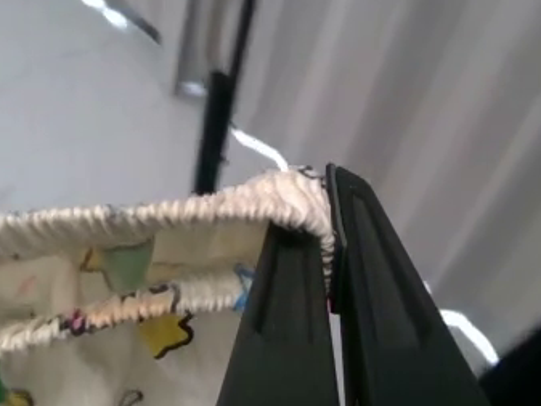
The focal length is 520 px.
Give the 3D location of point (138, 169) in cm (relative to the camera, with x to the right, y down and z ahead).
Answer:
(-41.6, -10.9, 166.0)

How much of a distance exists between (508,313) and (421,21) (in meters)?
0.784

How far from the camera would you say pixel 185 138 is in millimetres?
1821

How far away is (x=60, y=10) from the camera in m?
2.265

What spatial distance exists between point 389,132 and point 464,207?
11.40 inches

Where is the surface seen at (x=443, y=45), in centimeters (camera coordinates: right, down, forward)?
(41.9, -38.1, 124.5)

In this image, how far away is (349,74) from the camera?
1.468 meters

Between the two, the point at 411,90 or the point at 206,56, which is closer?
the point at 411,90

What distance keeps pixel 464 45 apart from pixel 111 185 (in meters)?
1.057

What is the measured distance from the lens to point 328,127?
1604 mm

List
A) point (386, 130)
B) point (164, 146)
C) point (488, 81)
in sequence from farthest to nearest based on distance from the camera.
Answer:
point (164, 146) > point (386, 130) > point (488, 81)

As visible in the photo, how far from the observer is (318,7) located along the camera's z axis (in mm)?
1466

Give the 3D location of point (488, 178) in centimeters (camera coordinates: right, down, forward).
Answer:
(53.9, -6.1, 127.7)

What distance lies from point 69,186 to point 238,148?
1.905 feet

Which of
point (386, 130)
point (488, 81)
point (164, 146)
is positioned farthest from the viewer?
point (164, 146)

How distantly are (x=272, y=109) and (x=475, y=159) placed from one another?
734mm

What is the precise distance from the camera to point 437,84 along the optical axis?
1292 millimetres

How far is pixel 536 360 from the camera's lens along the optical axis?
1.857 feet

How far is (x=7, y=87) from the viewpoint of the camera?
1804 mm

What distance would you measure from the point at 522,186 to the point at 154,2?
5.109 ft

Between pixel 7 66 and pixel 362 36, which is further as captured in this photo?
pixel 7 66

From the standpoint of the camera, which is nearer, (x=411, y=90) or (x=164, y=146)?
(x=411, y=90)

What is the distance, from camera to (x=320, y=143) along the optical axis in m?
1.660
